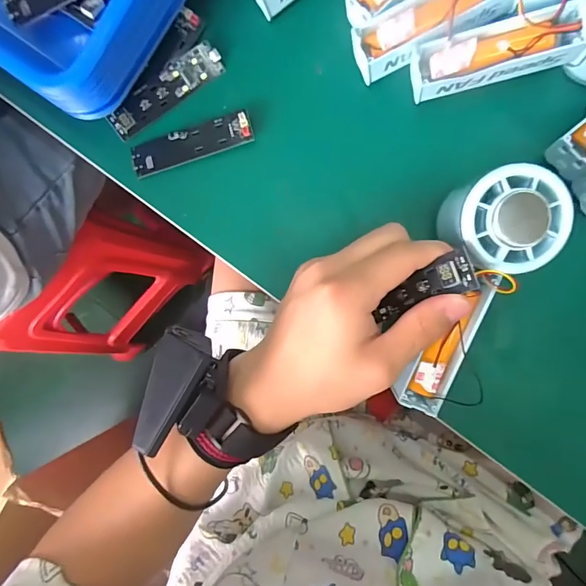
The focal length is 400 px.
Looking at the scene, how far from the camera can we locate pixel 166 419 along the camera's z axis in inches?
8.79

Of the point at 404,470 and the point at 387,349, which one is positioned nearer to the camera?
the point at 387,349

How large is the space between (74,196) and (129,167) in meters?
0.294

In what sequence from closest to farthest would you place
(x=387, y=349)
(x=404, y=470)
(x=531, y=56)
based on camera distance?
(x=387, y=349)
(x=531, y=56)
(x=404, y=470)

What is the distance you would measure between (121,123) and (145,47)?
5.4cm

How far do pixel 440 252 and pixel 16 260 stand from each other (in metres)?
0.531

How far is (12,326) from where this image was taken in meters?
0.648

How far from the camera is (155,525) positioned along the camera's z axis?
295 mm

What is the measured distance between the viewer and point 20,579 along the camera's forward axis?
26.0cm

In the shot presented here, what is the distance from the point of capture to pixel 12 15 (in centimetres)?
26.2

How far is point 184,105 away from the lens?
0.296m

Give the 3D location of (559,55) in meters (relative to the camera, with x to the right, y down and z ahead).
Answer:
(0.159, -0.142, 0.238)

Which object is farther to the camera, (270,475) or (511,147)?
(270,475)

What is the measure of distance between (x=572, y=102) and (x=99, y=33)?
309 mm

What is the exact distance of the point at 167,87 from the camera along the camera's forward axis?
0.293 meters

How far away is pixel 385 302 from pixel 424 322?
0.035m

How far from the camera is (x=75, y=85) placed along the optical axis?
9.80 inches

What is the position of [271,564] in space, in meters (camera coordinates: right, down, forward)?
(-0.017, 0.213, 0.311)

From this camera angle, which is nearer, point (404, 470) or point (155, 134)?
point (155, 134)

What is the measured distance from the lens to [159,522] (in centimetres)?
29.8

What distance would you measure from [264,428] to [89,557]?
0.155 meters

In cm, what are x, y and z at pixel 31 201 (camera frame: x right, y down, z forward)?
(-32.8, -11.5, 50.9)

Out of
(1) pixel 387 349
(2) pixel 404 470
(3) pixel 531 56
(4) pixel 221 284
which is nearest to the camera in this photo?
(1) pixel 387 349
